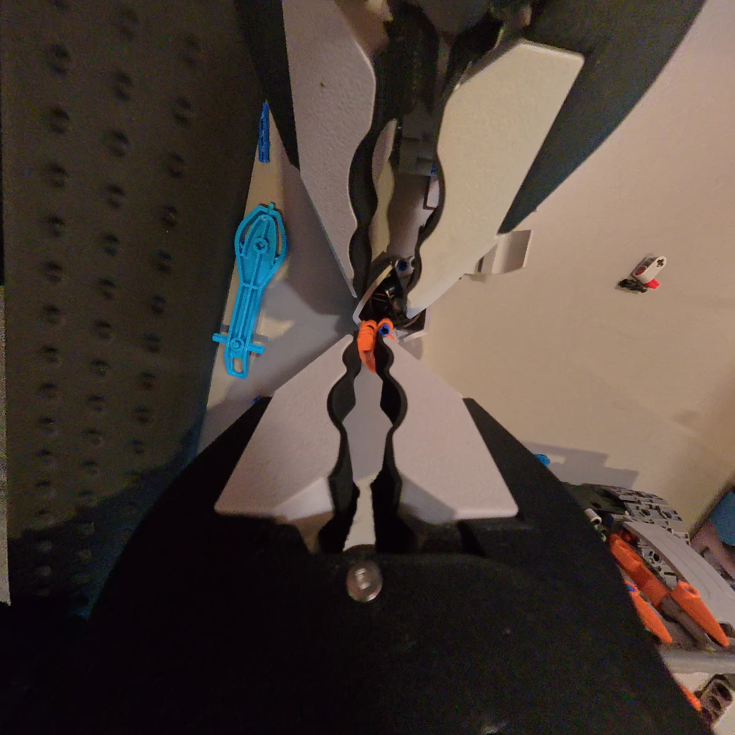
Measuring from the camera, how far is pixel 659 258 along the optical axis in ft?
0.592

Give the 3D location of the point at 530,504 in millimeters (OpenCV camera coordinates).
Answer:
(35, 29, 65)

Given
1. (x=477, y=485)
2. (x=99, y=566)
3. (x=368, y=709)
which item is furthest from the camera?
(x=99, y=566)

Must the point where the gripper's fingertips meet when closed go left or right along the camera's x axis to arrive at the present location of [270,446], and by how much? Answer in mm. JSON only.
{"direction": "left", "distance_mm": 25}

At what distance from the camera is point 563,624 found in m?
0.045

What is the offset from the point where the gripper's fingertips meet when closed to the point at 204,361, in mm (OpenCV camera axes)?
(-94, 12, 25)

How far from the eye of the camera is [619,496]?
0.696 feet

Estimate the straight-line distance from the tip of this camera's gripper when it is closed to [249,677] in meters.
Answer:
0.126

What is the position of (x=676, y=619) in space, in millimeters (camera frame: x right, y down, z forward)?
(151, 123, 150)

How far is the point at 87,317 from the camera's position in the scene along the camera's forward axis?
0.156 meters

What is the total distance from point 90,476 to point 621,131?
358mm

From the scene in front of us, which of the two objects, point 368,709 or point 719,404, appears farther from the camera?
point 719,404

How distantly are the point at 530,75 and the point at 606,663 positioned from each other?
0.345 ft

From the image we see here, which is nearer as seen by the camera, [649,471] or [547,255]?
[547,255]

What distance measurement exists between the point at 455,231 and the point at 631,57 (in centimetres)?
4.9

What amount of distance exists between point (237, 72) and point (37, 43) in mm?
76

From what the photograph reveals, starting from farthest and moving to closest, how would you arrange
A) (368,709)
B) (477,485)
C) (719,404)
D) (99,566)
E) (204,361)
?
(719,404) → (99,566) → (204,361) → (477,485) → (368,709)

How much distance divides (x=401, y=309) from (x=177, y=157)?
0.123 meters

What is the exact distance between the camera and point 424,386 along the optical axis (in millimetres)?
99

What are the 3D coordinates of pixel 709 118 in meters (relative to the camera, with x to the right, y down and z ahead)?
(0.185, -0.134, 0.166)

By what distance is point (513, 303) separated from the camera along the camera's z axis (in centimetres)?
19.1

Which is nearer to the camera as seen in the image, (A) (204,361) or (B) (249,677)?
(B) (249,677)

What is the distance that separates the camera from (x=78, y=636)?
21.2 cm

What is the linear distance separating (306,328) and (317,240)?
5.1cm

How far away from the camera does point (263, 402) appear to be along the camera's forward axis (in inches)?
3.62

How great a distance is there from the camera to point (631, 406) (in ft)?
0.720

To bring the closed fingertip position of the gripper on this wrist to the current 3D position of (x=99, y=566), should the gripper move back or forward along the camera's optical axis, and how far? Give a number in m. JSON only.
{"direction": "forward", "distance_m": 0.051}
